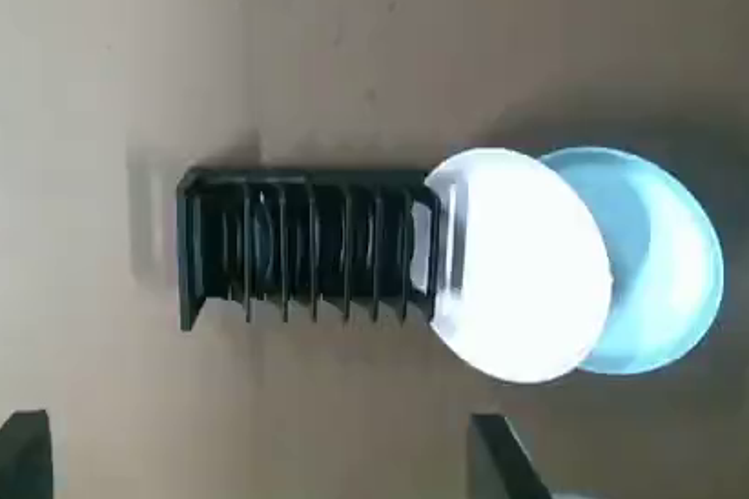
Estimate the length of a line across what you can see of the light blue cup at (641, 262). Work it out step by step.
Real span ≈ 17.0 cm
Edge pixels: (621, 151), (661, 366)
Span in pixels = √((661 − 621)² + (366 − 151)²) = 219 px
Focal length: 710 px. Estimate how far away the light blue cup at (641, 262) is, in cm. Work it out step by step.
Depth = focal length × real span ÷ span in pixels = 710 × 17.0 ÷ 219 = 55.1 cm
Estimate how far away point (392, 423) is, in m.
0.68
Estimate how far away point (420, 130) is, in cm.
61.6
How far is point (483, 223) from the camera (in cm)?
59.4
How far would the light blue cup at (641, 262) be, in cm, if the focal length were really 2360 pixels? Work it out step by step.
Depth = focal length × real span ÷ span in pixels = 2360 × 17.0 ÷ 219 = 183.2 cm
